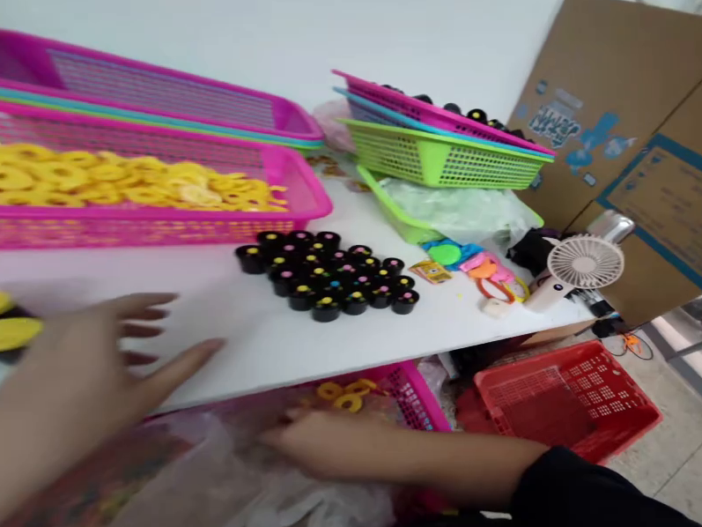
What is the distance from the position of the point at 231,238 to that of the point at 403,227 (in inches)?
8.84

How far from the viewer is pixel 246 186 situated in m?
0.592

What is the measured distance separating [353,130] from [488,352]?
981 mm

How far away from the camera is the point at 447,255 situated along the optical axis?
0.497m

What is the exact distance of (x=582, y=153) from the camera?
0.475 m

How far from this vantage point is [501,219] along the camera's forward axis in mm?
459

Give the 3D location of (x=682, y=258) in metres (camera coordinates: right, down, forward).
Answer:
(0.500, -0.019, 0.273)

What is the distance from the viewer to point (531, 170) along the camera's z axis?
0.478 meters

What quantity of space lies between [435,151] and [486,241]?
223 millimetres

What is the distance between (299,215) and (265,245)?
0.231 ft

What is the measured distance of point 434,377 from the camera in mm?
869

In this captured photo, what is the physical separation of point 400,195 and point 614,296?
1.721 ft

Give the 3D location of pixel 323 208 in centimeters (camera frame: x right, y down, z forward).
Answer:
(-3.1, -10.2, 47.6)

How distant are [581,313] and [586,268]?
0.201 metres

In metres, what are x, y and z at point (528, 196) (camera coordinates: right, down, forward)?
(0.458, -0.263, 0.695)

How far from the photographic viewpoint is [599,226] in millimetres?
303

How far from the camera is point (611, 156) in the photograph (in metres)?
0.399

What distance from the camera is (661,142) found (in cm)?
30.3
